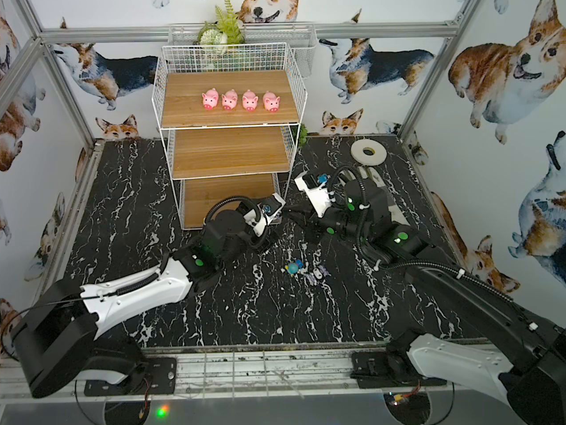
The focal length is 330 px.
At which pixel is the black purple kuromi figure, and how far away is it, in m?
(319, 273), 0.879 m
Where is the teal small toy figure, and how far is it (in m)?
(292, 268), 0.894 m
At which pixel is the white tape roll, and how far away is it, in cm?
(365, 150), 120.1 cm
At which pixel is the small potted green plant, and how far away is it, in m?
(304, 129), 1.063 m
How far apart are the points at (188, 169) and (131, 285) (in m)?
0.374
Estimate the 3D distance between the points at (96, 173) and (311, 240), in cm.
80.9
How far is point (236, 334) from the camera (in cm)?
81.5
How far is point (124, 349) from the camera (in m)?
0.627
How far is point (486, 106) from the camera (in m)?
0.890
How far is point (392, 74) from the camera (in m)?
1.082
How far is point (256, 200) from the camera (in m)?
0.748
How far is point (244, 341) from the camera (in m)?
0.804
